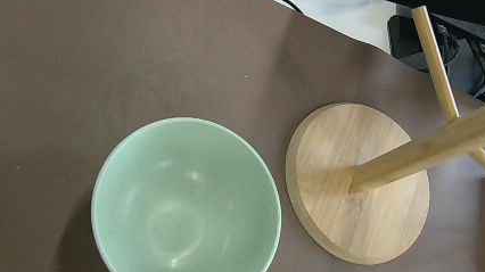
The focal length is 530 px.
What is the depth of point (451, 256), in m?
0.50
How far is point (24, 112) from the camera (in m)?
0.40
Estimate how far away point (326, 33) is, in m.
0.54
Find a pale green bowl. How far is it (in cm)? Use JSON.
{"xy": [187, 214], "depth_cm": 40.6}
